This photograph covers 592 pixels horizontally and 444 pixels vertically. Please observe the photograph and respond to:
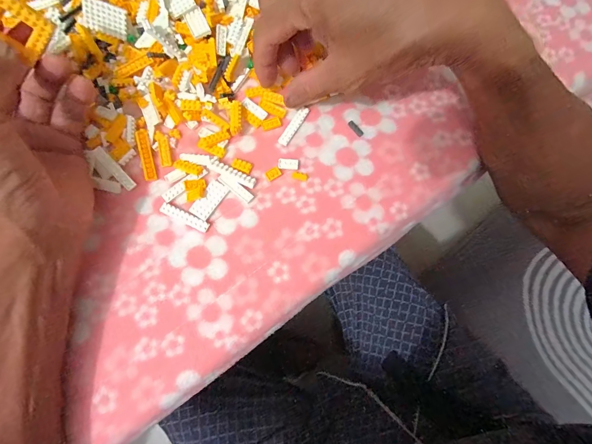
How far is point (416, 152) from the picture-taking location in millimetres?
268

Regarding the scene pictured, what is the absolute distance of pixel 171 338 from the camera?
0.727 feet

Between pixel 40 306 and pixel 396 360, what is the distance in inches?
16.89

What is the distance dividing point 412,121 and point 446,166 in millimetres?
50

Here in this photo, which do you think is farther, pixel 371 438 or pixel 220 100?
pixel 371 438

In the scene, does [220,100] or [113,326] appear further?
[220,100]

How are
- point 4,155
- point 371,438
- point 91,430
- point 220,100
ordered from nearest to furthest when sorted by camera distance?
point 4,155 < point 91,430 < point 220,100 < point 371,438

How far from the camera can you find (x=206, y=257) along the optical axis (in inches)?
9.31

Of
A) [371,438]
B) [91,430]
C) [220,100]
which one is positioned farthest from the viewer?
[371,438]

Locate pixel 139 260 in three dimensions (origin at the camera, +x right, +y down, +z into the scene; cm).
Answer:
(-12.1, 3.0, 23.7)

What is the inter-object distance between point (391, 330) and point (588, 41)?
0.40 meters

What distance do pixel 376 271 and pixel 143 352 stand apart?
335 mm

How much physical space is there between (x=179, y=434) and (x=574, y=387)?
606 millimetres

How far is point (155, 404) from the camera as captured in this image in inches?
8.48

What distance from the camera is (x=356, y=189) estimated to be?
0.26 metres

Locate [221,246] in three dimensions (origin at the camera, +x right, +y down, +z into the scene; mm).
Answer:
(-58, 19, 239)

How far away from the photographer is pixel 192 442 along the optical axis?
0.41m

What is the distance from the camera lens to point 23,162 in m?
0.18

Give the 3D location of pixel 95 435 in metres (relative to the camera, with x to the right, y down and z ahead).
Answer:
(-0.134, 0.142, 0.204)

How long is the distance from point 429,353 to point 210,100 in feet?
1.37

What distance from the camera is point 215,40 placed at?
0.27 metres

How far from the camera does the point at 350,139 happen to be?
266mm

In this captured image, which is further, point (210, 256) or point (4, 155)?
point (210, 256)
